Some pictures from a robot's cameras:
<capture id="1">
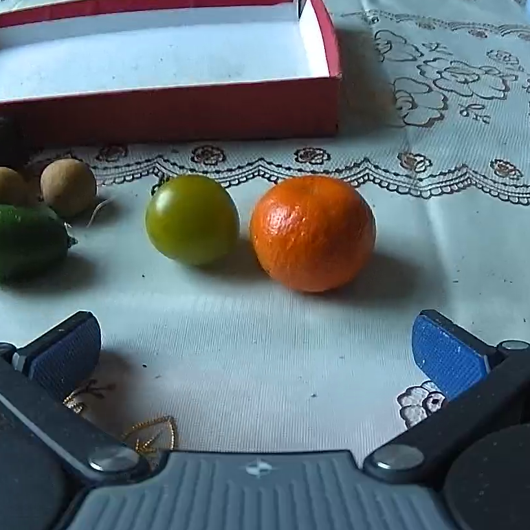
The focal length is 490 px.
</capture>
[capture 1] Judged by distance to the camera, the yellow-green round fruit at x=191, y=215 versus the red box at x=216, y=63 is closer.
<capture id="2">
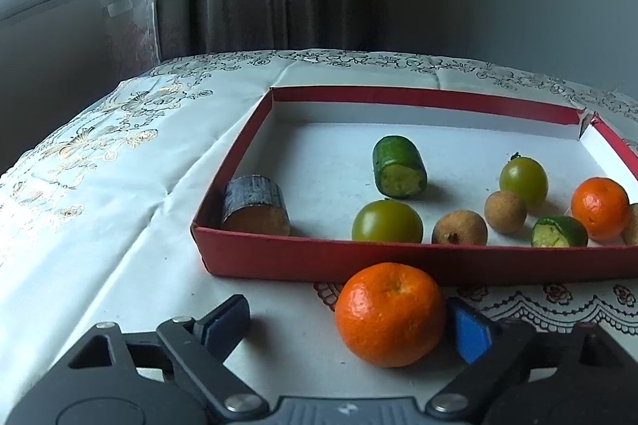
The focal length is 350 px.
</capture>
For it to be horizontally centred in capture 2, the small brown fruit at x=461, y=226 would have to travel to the left.
